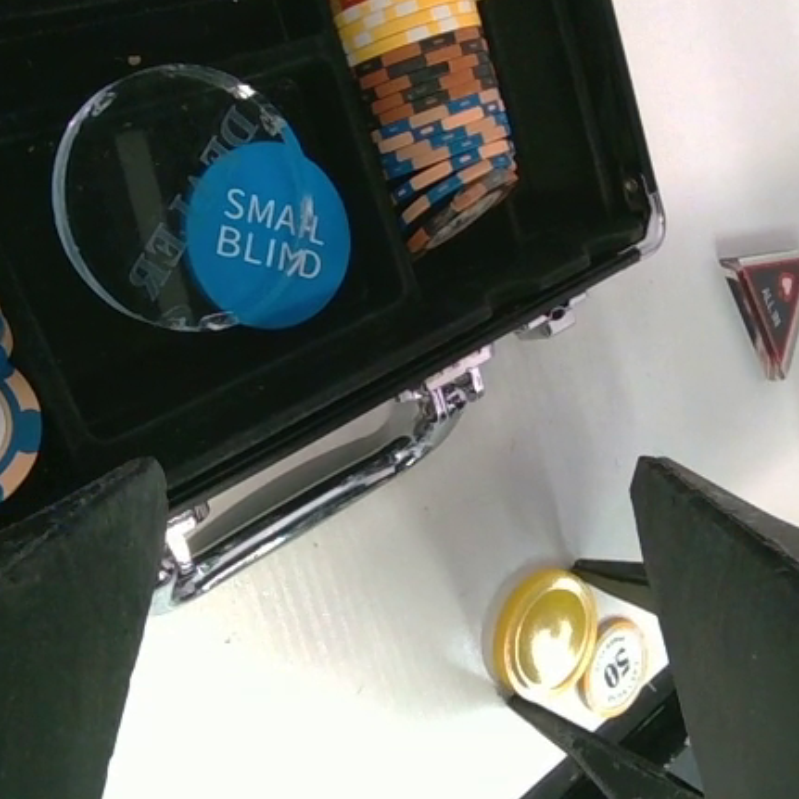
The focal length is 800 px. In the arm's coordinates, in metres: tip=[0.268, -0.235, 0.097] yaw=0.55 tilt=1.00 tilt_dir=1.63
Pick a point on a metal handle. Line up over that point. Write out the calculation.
Metal handle: at (264, 525)
Going straight down, the gripper lands at: (273, 446)
Error right in the picture: about 0.012 m
Error up in the picture: about -0.027 m
Picture right, in the arm's axes = (cos(yaw), sin(yaw)) = (cos(0.55), sin(0.55)) = (0.853, 0.523)
Picture up, in the arm's axes = (-sin(yaw), cos(yaw)) = (-0.523, 0.853)
Move = error right * picture right + error up * picture up = 0.012 * (0.853, 0.523) + (-0.027) * (-0.523, 0.853) = (0.024, -0.017) m
New position = tip + move = (0.268, -0.235) + (0.024, -0.017) = (0.292, -0.252) m
Distance to move = sqrt(0.024^2 + (-0.017)^2) = 0.029 m
Lined up to begin with (within 0.02 m)? 0.029 >= 0.02, so no
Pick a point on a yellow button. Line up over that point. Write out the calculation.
Yellow button: at (544, 640)
Going straight down, the gripper lands at: (273, 446)
Error right in the picture: about 0.127 m
Error up in the picture: about -0.087 m
Picture right, in the arm's axes = (cos(yaw), sin(yaw)) = (cos(0.55), sin(0.55)) = (0.853, 0.523)
Picture up, in the arm's axes = (-sin(yaw), cos(yaw)) = (-0.523, 0.853)
Move = error right * picture right + error up * picture up = 0.127 * (0.853, 0.523) + (-0.087) * (-0.523, 0.853) = (0.154, -0.008) m
New position = tip + move = (0.268, -0.235) + (0.154, -0.008) = (0.422, -0.243) m
Distance to move = sqrt(0.154^2 + (-0.008)^2) = 0.154 m
Lined up to begin with (within 0.02 m)? 0.154 >= 0.02, so no
